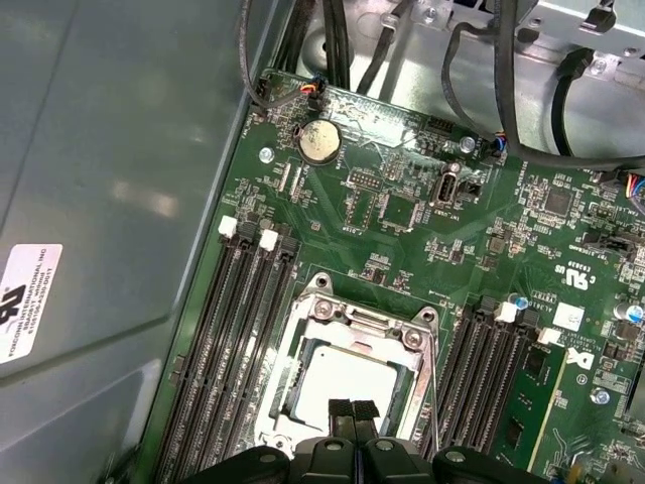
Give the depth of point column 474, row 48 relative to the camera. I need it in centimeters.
I'd say 21.3 cm.
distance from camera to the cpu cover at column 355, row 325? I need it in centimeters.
Somewhere near 19.4 cm.
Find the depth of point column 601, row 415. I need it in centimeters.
19.5 cm, roughly.
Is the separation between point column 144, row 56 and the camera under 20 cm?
yep
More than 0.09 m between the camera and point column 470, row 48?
yep
